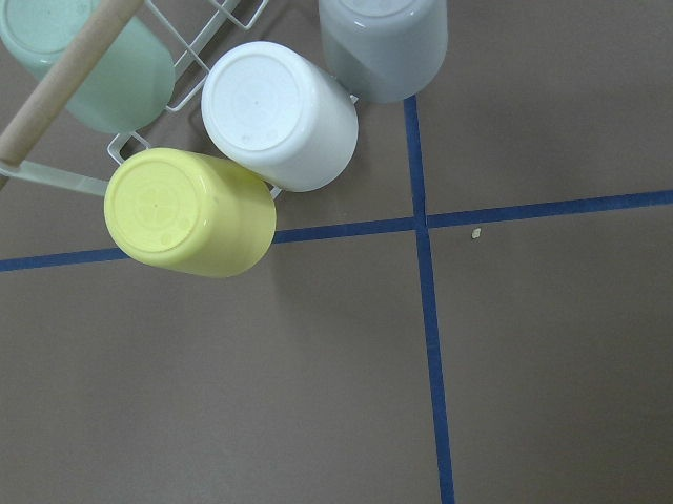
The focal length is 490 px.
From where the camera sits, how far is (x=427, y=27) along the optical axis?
0.237 metres

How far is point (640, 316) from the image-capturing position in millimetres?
340

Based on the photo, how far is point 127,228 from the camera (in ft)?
0.761

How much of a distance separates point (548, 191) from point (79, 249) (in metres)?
0.375

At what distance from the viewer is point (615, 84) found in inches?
13.55

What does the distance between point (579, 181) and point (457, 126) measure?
9.5 centimetres

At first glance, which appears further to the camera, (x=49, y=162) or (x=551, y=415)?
(x=49, y=162)

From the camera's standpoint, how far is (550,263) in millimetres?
350

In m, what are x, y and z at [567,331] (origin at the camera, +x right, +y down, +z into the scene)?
(0.164, 0.055, 0.348)

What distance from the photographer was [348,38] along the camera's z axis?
0.236 metres

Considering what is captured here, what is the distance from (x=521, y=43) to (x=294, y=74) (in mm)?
215

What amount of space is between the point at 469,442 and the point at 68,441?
0.327 m

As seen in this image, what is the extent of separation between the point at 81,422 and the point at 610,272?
43.1 centimetres

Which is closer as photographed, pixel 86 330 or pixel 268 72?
pixel 268 72

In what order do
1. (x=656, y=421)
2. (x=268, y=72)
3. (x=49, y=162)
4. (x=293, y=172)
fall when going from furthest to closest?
(x=49, y=162), (x=656, y=421), (x=293, y=172), (x=268, y=72)

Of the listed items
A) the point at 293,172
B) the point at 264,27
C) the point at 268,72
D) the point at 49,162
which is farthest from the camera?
the point at 49,162

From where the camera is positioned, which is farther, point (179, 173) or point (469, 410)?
point (469, 410)

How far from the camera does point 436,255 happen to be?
0.363 m

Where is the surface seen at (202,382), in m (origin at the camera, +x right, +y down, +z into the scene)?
(-0.108, 0.103, 0.392)

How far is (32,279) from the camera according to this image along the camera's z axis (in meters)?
0.417

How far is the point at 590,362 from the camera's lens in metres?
0.345

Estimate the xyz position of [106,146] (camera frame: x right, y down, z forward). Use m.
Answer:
(-0.191, -0.090, 0.406)

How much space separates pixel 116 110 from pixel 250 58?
0.118 metres
